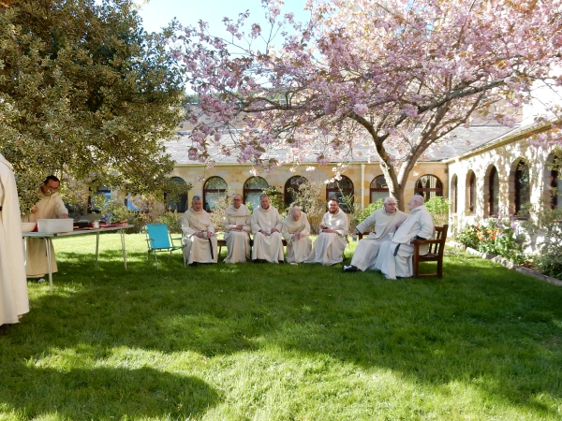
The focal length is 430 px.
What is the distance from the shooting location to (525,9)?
7020mm

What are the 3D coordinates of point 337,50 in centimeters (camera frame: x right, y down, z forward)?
(101, -285, 773)

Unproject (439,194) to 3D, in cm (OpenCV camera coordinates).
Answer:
(709, -73, 1930)

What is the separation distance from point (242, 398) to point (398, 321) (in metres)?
2.40

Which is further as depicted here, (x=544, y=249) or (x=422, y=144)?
(x=422, y=144)

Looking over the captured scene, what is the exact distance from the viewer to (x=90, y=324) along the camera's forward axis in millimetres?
4875

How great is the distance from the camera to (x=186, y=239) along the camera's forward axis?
9.68m

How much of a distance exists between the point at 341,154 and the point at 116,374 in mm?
17632

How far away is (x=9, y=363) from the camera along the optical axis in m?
3.71

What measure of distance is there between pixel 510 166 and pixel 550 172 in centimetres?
178

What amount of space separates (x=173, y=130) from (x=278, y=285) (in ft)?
15.4

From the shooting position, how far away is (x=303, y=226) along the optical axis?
10508mm

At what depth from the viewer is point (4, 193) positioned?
182 inches

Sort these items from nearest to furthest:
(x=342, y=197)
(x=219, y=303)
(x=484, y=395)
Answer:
(x=484, y=395), (x=219, y=303), (x=342, y=197)

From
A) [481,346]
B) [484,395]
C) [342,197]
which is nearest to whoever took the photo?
[484,395]

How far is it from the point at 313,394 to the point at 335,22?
10.1 meters

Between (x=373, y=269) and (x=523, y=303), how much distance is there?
320cm

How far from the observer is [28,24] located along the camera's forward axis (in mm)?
7449

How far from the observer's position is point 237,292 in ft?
21.4

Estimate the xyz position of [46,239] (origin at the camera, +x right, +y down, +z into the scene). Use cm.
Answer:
(-367, 45, 677)

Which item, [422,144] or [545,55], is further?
[422,144]

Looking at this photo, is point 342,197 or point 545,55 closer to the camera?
point 545,55

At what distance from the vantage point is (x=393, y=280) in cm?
748
